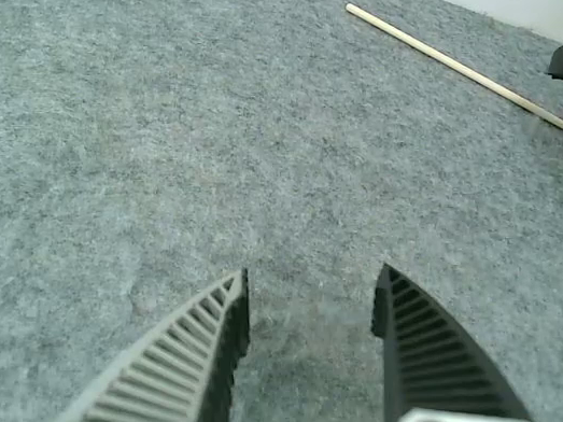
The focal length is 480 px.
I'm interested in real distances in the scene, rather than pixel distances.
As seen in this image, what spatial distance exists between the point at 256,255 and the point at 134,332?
0.06m

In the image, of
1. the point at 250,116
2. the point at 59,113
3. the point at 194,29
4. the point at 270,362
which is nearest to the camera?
the point at 270,362

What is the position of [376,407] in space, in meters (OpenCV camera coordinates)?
(0.038, 0.080, 0.199)

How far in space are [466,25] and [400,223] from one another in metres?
0.24

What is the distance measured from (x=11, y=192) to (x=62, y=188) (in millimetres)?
20

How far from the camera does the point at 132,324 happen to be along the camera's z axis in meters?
0.19

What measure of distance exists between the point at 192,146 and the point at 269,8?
148 millimetres

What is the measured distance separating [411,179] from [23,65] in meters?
0.22

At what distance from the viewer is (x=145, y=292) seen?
0.20m

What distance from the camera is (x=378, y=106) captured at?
0.31 metres

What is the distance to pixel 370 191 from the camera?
266 mm

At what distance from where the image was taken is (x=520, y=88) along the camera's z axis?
374 mm

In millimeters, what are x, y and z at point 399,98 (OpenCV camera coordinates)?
(79, -75, 323)

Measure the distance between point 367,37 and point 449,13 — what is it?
0.11 m

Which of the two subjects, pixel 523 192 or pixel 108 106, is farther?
pixel 523 192

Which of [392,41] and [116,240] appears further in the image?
[392,41]

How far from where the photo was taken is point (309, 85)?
0.996 feet

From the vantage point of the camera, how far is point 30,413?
16.4cm

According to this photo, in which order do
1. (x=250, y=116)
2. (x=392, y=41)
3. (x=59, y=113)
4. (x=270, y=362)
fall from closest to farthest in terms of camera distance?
(x=270, y=362) → (x=59, y=113) → (x=250, y=116) → (x=392, y=41)

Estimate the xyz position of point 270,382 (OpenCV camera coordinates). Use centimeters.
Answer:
(-0.4, 6.7, 19.1)

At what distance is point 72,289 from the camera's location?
191 millimetres

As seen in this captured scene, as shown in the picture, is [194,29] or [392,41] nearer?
[194,29]

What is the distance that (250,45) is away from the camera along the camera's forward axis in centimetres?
31.0
